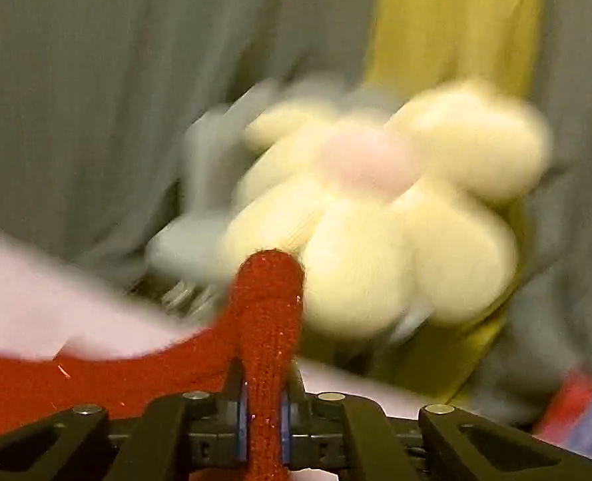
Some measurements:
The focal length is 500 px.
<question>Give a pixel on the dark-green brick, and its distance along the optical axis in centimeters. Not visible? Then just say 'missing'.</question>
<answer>missing</answer>
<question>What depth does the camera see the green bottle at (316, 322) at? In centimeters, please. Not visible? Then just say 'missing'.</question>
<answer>missing</answer>
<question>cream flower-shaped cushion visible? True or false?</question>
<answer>true</answer>
